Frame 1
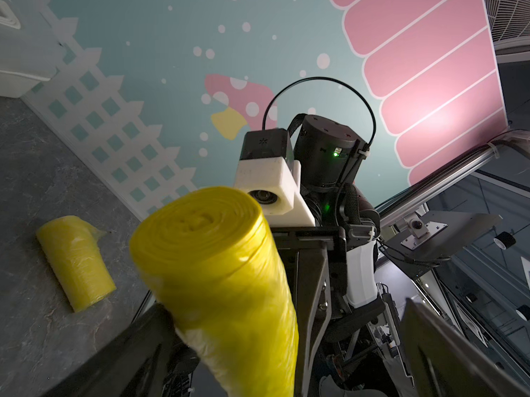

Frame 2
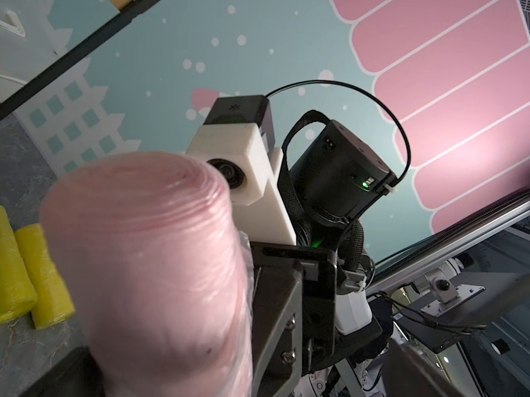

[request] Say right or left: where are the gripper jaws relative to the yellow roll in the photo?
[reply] right
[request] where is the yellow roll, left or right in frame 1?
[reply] left
